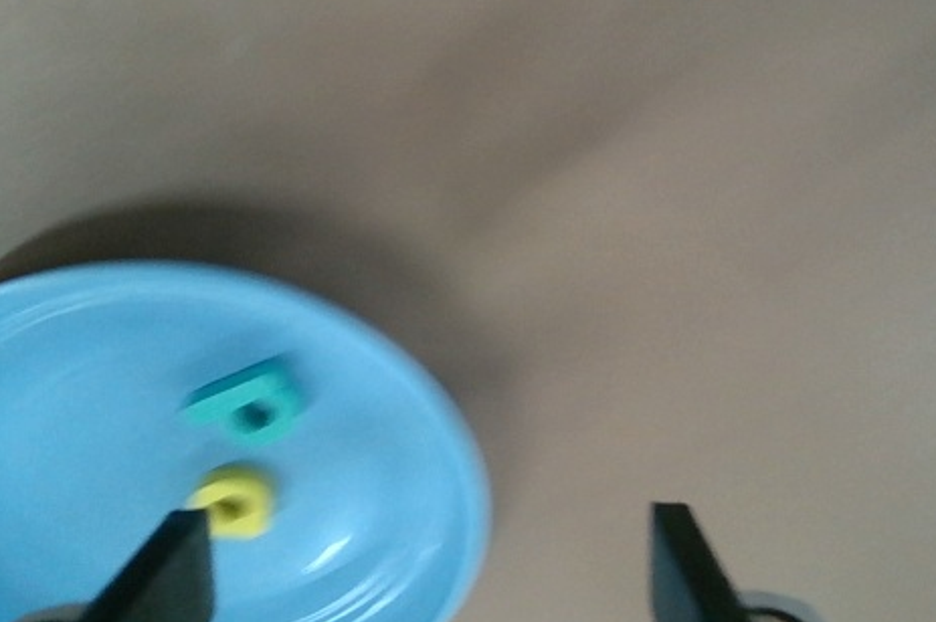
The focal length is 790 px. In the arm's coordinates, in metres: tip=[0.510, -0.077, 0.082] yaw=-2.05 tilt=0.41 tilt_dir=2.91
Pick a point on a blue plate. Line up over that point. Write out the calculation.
Blue plate: at (15, 402)
Going straight down, the gripper lands at: (418, 296)
Gap right in the image: about -0.125 m
Gap up in the image: about -0.024 m
Image right, in the arm's axes = (cos(yaw), sin(yaw)) = (cos(-2.05), sin(-2.05)) = (-0.461, -0.887)
Image up, in the arm's axes = (-sin(yaw), cos(yaw)) = (0.887, -0.461)
Move = gap right * image right + gap up * image up = -0.125 * (-0.461, -0.887) + (-0.024) * (0.887, -0.461) = (0.036, 0.122) m
Target = tip + move = (0.510, -0.077) + (0.036, 0.122) = (0.546, 0.045) m
Distance to move = sqrt(0.036^2 + 0.122^2) = 0.127 m
Lined up to begin with (within 0.02 m)? 0.127 >= 0.02, so no
